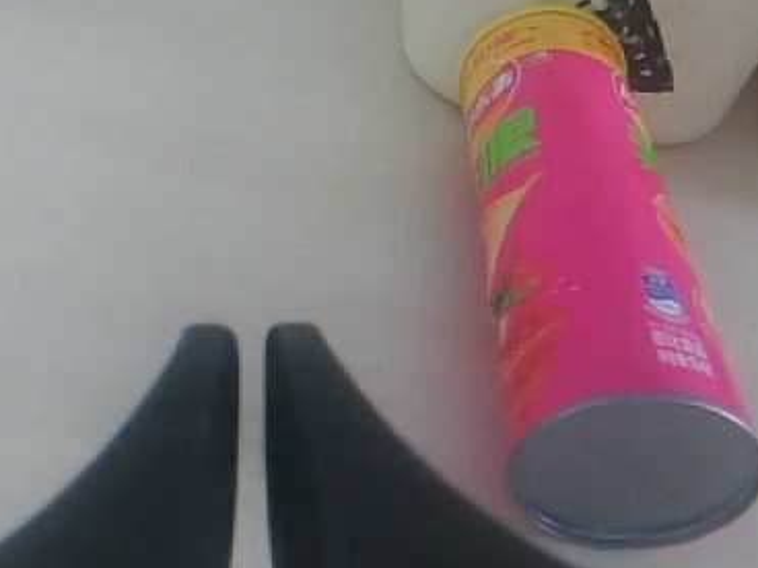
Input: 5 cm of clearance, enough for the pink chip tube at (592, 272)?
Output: No.
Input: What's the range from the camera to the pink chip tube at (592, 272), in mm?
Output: 305
